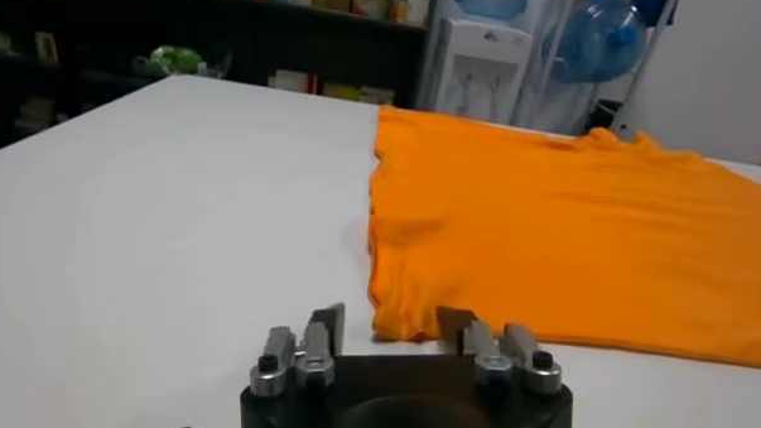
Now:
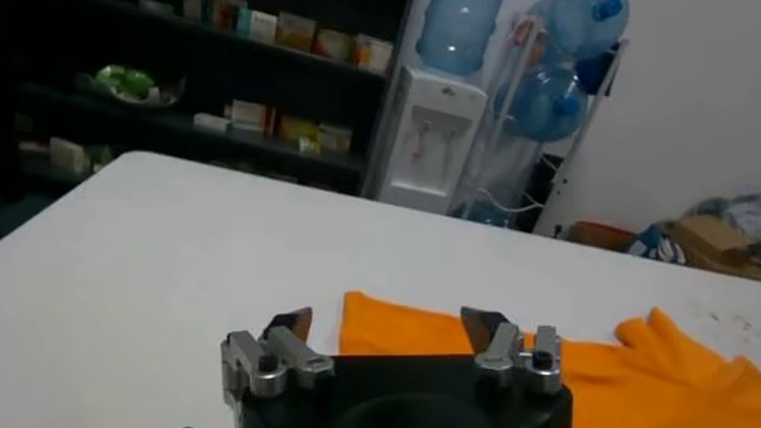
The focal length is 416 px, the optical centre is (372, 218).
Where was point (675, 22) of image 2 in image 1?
out of view
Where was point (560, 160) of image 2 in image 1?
[619, 105]
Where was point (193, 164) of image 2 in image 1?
[233, 85]
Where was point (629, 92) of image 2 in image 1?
[696, 23]
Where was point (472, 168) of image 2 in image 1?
[521, 123]
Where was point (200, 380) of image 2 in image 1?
[238, 218]
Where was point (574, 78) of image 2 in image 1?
[632, 9]
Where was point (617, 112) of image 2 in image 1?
[683, 48]
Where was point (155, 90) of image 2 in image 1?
[203, 64]
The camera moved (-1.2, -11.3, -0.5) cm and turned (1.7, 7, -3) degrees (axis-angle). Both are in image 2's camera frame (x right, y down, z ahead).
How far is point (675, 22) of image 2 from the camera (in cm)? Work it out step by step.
Match in image 1: out of view, so can't triangulate
Depth ≈ 179.2 cm
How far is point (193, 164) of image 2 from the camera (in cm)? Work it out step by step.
Match in image 1: (233, 85)
Lens distortion: small
Without the rotation = (233, 85) rotated by (-1.7, -7, 3) degrees = (183, 84)
Parallax in y = 84 - 164 = -80 px
Pixels from centre = 84 - 218 = -134 px
Depth = (focal length * move down - pixels from centre * move ahead) / parallax = (416 * (-11.3) - (-134) * (-0.5)) / (-80) = (-4700.8 - 67) / (-80) = -4767.8 / (-80) = 59.6 cm
